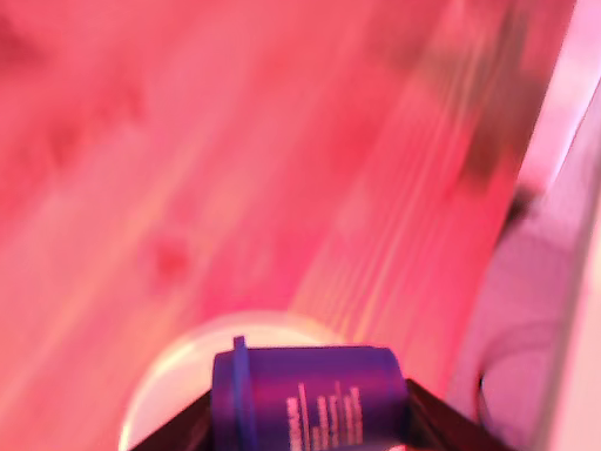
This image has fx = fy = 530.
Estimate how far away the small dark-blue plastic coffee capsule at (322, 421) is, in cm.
11.3
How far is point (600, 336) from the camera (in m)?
0.266
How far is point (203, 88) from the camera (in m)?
0.319
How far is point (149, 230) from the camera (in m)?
0.272
